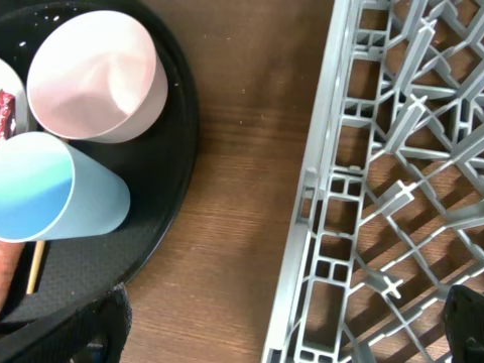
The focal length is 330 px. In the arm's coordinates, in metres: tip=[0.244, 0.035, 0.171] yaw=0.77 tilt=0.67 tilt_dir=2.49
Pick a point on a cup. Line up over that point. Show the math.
Cup: at (44, 192)
Spot straight below the gripper: (300, 282)
Gap right in the image: about -0.205 m
Gap up in the image: about 0.060 m
Image right, in the arm's axes = (cos(yaw), sin(yaw)) = (cos(0.77), sin(0.77)) = (0.718, 0.696)
Image up, in the arm's axes = (-sin(yaw), cos(yaw)) = (-0.696, 0.718)
Move = gap right * image right + gap up * image up = -0.205 * (0.718, 0.696) + 0.060 * (-0.696, 0.718) = (-0.189, -0.100) m
Goal = tip + move = (0.244, 0.035) + (-0.189, -0.100) = (0.055, -0.065) m
Length of the move = sqrt((-0.189)^2 + (-0.100)^2) = 0.214 m
Already lined up (within 0.02 m)? 0.214 >= 0.02, so no
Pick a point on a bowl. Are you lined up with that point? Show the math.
Bowl: at (95, 75)
Spot straight below the gripper: (300, 282)
Gap right in the image: about -0.205 m
Gap up in the image: about 0.184 m
Image right, in the arm's axes = (cos(yaw), sin(yaw)) = (cos(0.77), sin(0.77)) = (0.718, 0.696)
Image up, in the arm's axes = (-sin(yaw), cos(yaw)) = (-0.696, 0.718)
Move = gap right * image right + gap up * image up = -0.205 * (0.718, 0.696) + 0.184 * (-0.696, 0.718) = (-0.275, -0.011) m
Goal = tip + move = (0.244, 0.035) + (-0.275, -0.011) = (-0.031, 0.024) m
Length of the move = sqrt((-0.275)^2 + (-0.011)^2) = 0.275 m
Lined up (within 0.02 m)? 0.275 >= 0.02, so no
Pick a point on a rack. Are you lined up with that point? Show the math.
Rack: at (467, 151)
Spot straight below the gripper: (300, 282)
Gap right in the image: about 0.116 m
Gap up in the image: about 0.087 m
Image right, in the arm's axes = (cos(yaw), sin(yaw)) = (cos(0.77), sin(0.77)) = (0.718, 0.696)
Image up, in the arm's axes = (-sin(yaw), cos(yaw)) = (-0.696, 0.718)
Move = gap right * image right + gap up * image up = 0.116 * (0.718, 0.696) + 0.087 * (-0.696, 0.718) = (0.023, 0.143) m
Goal = tip + move = (0.244, 0.035) + (0.023, 0.143) = (0.267, 0.178) m
Length of the move = sqrt(0.023^2 + 0.143^2) = 0.145 m
Lined up (within 0.02 m)? 0.145 >= 0.02, so no
